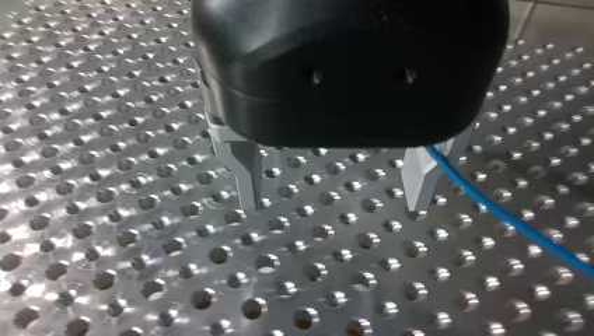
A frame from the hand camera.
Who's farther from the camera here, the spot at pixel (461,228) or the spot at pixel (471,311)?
the spot at pixel (461,228)
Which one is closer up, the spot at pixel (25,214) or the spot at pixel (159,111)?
the spot at pixel (25,214)
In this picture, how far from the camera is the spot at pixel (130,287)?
16.9 cm
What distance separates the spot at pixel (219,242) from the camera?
18.4 cm
